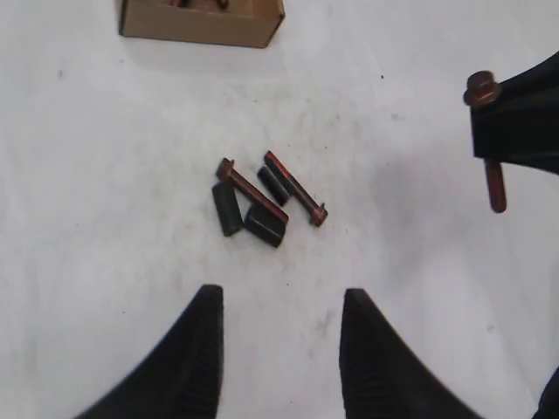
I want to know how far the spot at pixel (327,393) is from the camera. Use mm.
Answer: Estimated at 290 mm.
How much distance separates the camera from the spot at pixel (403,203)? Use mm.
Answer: About 375 mm.
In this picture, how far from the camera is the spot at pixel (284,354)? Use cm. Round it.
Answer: It's about 29 cm away.
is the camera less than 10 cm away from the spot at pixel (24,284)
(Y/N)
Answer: N.
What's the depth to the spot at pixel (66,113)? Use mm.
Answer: Depth: 278 mm.
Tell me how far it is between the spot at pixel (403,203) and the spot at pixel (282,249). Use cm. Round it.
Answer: 13 cm
